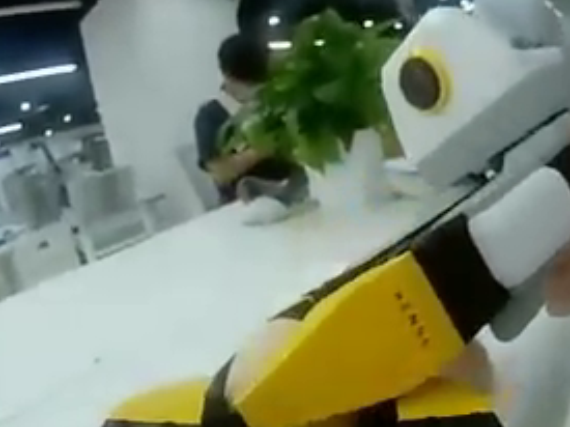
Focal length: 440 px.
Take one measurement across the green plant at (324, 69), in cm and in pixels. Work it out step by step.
Actual size ≈ 26.9 cm
Edge pixels: (300, 168), (339, 13)
Size in pixels = √((339 - 300)² + (168 - 13)²) = 160 px
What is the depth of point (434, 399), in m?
0.09
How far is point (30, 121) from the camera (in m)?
4.51
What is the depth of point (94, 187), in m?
2.70
